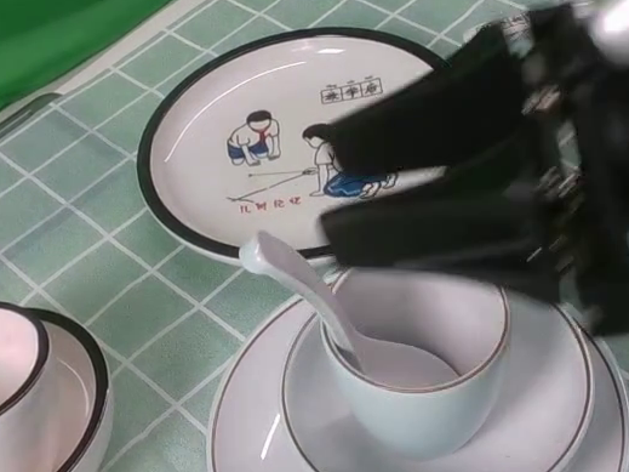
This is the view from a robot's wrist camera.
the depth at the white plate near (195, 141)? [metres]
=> 0.635 m
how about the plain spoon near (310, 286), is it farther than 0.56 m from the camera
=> no
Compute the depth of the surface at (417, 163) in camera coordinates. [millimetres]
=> 362 mm
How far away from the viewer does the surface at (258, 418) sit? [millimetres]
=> 494 mm
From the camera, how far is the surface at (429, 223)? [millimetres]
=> 318 mm
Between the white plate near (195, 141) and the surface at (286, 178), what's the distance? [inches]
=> 2.6 in
